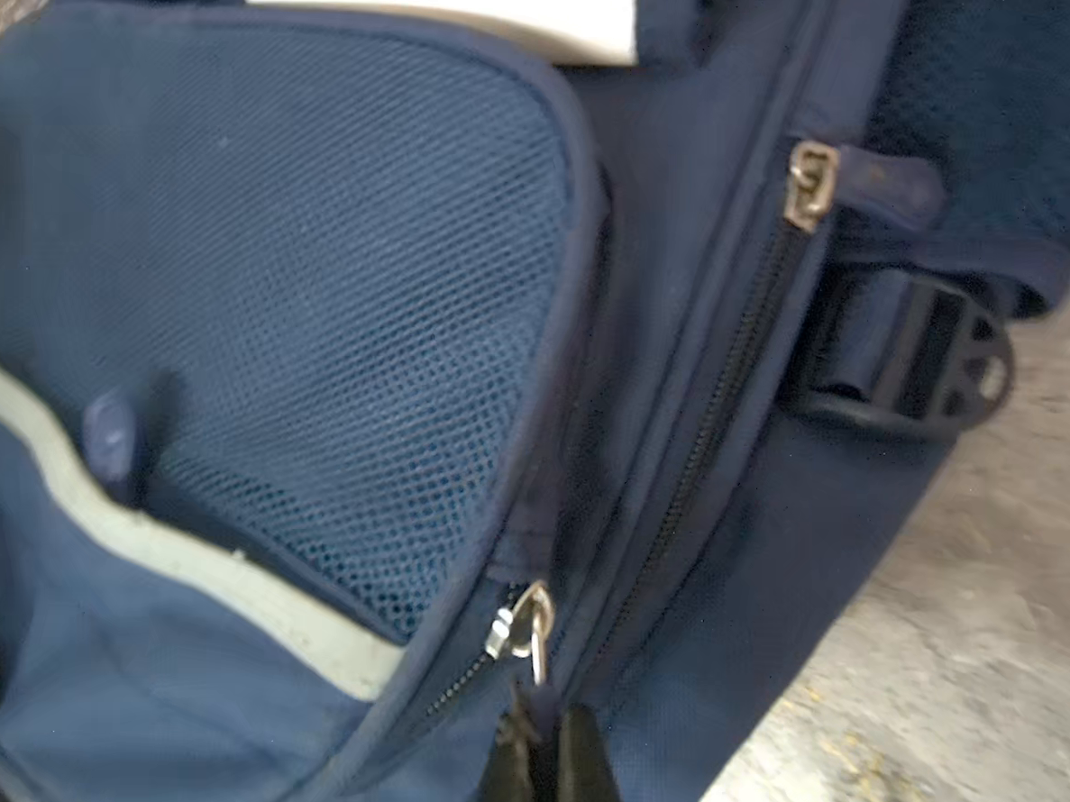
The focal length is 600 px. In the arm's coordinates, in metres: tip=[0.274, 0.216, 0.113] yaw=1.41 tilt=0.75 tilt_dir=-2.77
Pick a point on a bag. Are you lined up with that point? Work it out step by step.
Bag: at (343, 332)
Going straight down, the gripper lands at: (676, 621)
Offset right in the picture ≈ -0.031 m
Offset up in the picture ≈ 0.062 m
Picture right, in the arm's axes = (cos(yaw), sin(yaw)) = (cos(1.41), sin(1.41)) = (0.160, 0.987)
Picture up, in the arm's axes = (-sin(yaw), cos(yaw)) = (-0.987, 0.160)
Move = offset right × picture right + offset up × picture up = -0.031 × (0.160, 0.987) + 0.062 × (-0.987, 0.160) = (-0.066, -0.021) m
New position = tip + move = (0.274, 0.216) + (-0.066, -0.021) = (0.208, 0.195) m
Length of the move = √((-0.066)² + (-0.021)²) = 0.069 m
Lined up (within 0.02 m)? 0.069 ≥ 0.02, so no
